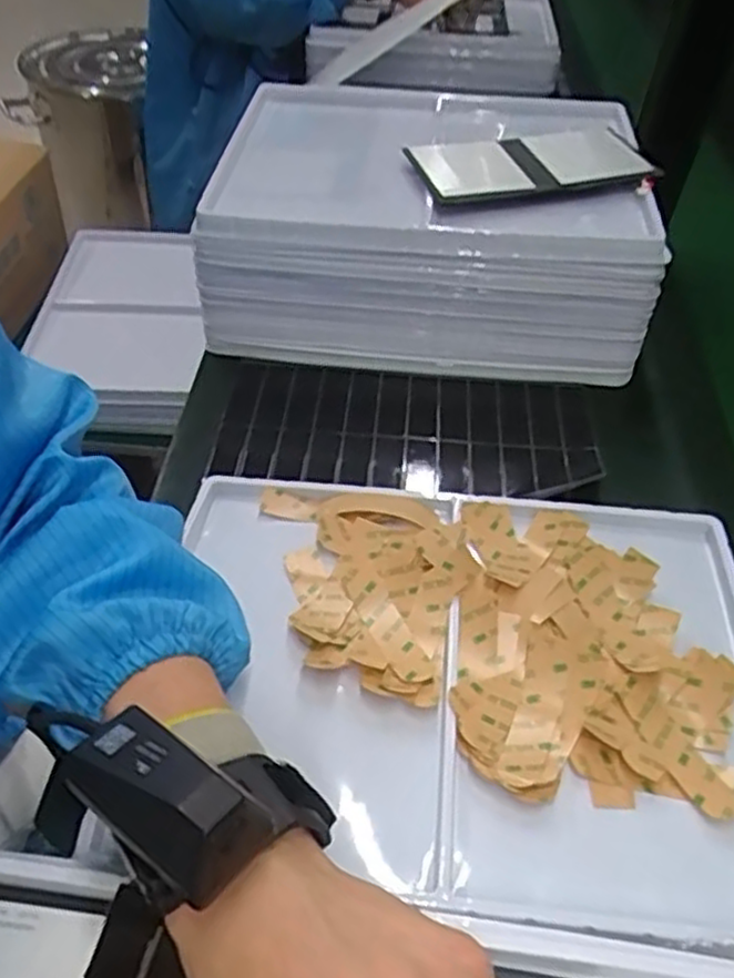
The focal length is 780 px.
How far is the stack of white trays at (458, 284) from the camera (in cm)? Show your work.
Edge pixels: (193, 224), (669, 254)
True span ~ 40.9 cm
Apparent span = sqrt((669 - 193)**2 + (254 - 224)**2) = 477 px
Depth = focal length * true span / apparent span = 780 * 40.9 / 477 = 66.9 cm
